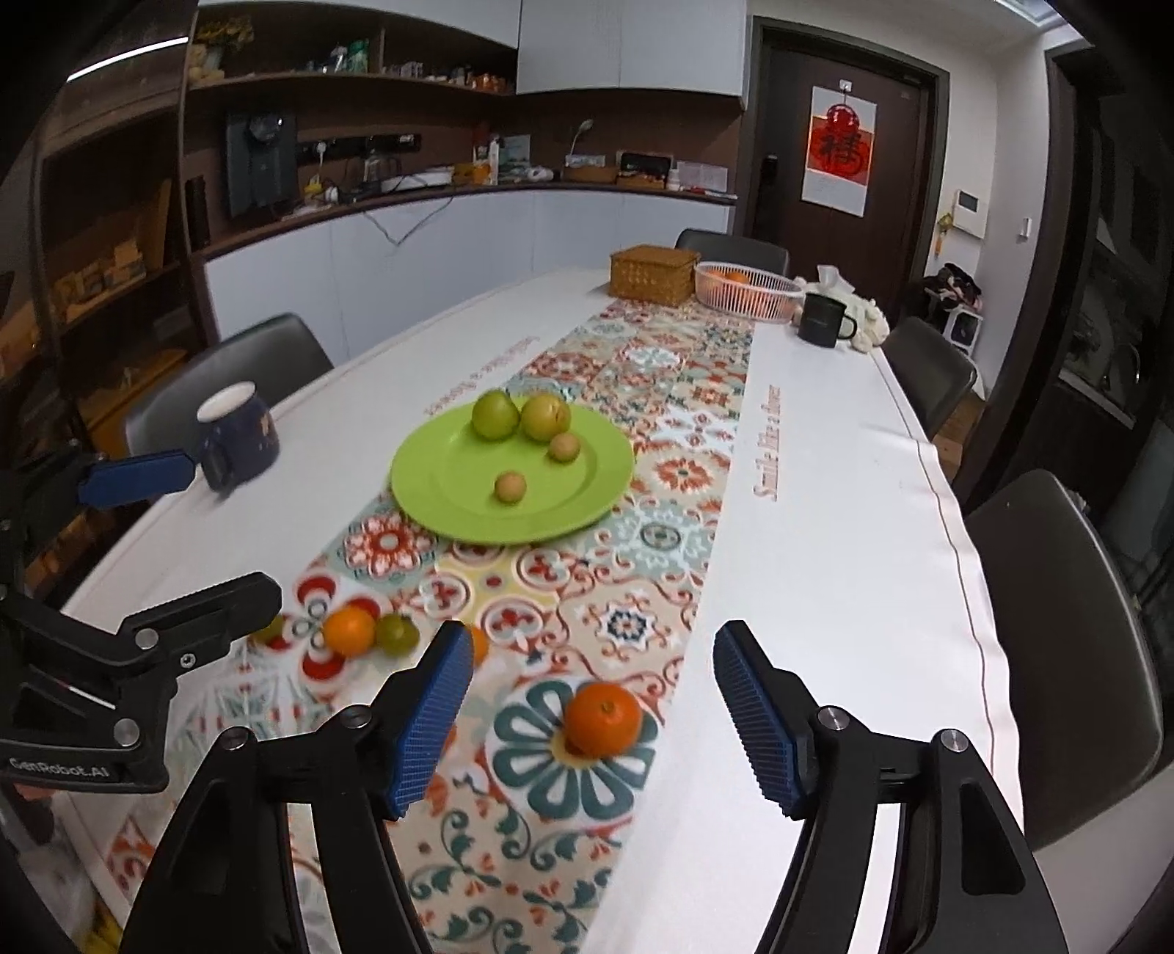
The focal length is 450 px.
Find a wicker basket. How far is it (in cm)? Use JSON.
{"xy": [646, 273], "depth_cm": 82.9}
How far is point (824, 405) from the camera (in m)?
0.561
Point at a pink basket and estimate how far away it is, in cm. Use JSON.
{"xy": [768, 296], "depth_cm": 79.3}
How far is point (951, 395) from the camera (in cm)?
53.2
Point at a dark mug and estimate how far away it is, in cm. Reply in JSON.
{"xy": [238, 448], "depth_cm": 35.5}
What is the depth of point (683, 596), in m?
0.308
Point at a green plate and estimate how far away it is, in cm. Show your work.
Location: (446, 472)
Edge pixels: (390, 472), (631, 476)
Apparent size = sqrt((631 - 390)^2 + (476 - 472)^2) = 241 px
Actual size ≈ 20.9 cm
Distance from the camera = focal length * actual size / apparent size = 450 * 20.9 / 241 = 39.0 cm
